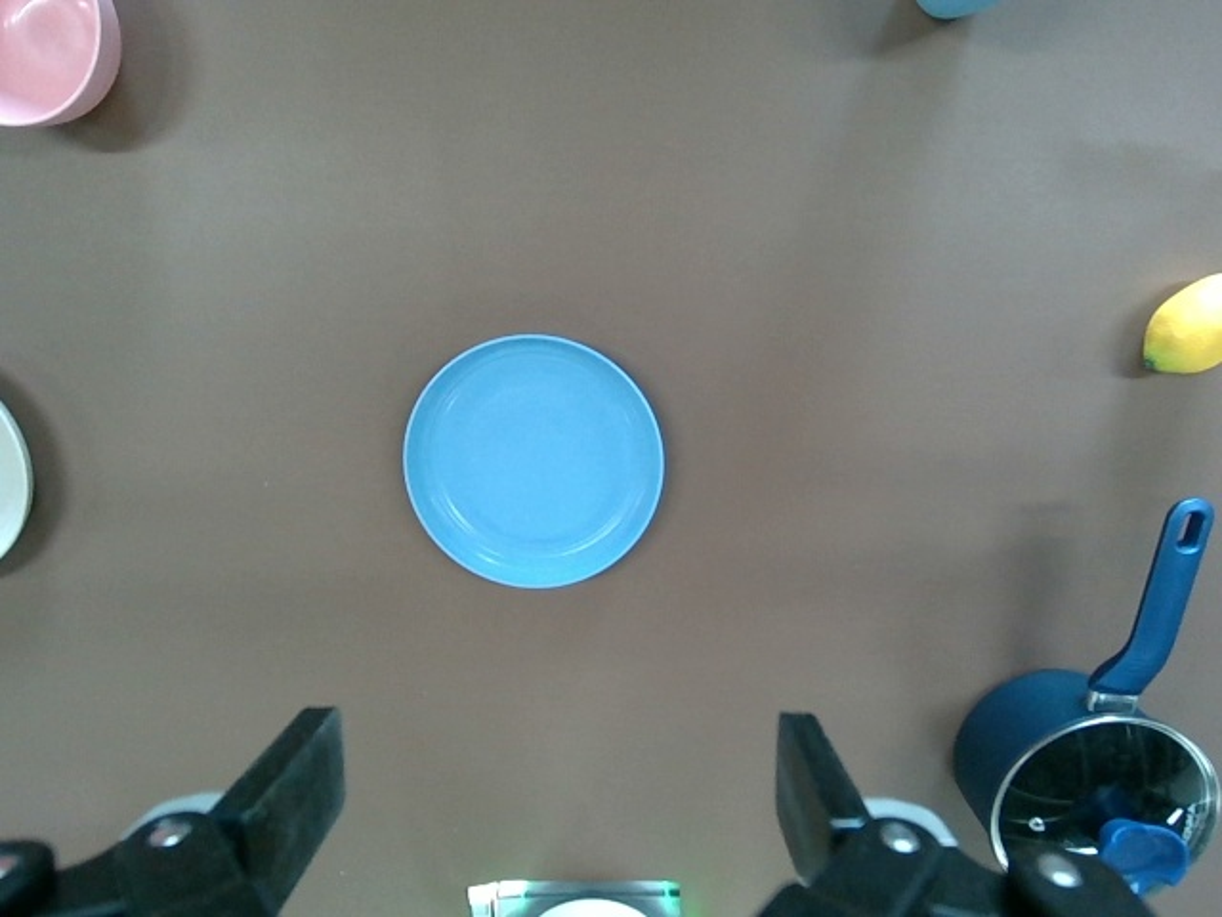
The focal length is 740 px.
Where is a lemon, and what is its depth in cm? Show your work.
Pixel: (1186, 325)
Edges: (1182, 289), (1182, 373)
Apparent size = 373 - 289 = 84 px
Physical size ≈ 6.2 cm
Depth = focal length * physical size / apparent size = 740 * 6.2 / 84 = 54.6 cm
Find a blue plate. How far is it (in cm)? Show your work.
Pixel: (531, 444)
Edges: (403, 461), (663, 461)
Apparent size = 663 - 403 = 260 px
Physical size ≈ 20.1 cm
Depth = focal length * physical size / apparent size = 740 * 20.1 / 260 = 57.2 cm
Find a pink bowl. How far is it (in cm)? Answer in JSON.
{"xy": [62, 46], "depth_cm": 52.4}
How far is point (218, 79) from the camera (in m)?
0.531
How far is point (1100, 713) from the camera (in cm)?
55.0
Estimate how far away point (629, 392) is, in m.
0.565
